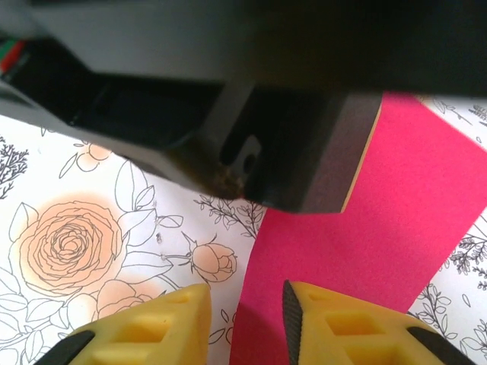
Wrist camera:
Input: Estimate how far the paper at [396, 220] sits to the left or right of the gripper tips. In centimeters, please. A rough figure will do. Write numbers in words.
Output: seven centimetres right
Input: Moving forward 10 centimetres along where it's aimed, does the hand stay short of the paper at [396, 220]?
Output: no
